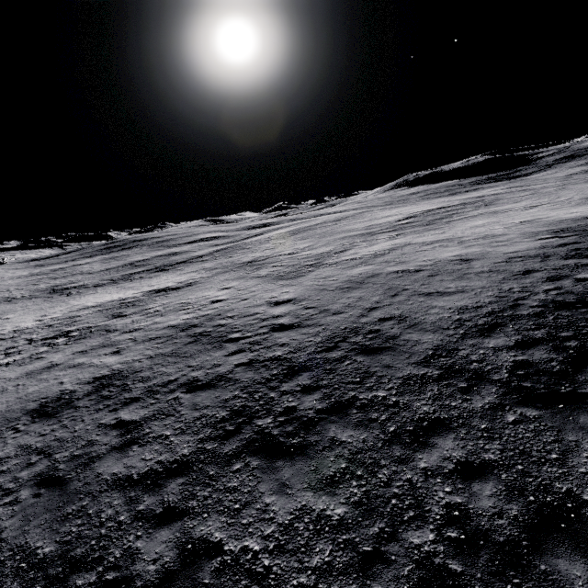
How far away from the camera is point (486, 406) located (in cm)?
633

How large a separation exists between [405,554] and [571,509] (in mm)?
2582

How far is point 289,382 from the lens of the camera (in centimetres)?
881

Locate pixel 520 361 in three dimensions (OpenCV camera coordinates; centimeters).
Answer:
(555, 166, 721)

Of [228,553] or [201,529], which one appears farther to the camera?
[201,529]

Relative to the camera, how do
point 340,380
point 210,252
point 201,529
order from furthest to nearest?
point 210,252 → point 340,380 → point 201,529

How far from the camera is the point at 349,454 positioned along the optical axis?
6188 millimetres

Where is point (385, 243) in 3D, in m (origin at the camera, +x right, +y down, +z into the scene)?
(6.74, -3.69, 21.69)

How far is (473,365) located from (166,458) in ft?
26.3

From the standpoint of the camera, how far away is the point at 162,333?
15.6 meters

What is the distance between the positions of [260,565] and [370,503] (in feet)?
6.80

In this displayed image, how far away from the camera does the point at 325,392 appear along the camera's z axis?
8016 millimetres

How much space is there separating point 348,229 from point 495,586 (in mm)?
33975

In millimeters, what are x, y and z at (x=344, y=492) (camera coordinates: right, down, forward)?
(937, 3721, 5500)

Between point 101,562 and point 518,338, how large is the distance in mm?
10586

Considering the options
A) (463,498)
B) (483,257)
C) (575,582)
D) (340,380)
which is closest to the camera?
(575,582)

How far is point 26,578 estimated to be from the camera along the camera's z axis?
5.43 m

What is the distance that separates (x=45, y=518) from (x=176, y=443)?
2.89 metres

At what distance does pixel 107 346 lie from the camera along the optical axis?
1552cm

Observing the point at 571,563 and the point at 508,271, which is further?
the point at 508,271

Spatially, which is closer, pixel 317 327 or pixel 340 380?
pixel 340 380

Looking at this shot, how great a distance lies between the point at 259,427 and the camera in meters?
7.45

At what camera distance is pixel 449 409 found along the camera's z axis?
21.4 feet
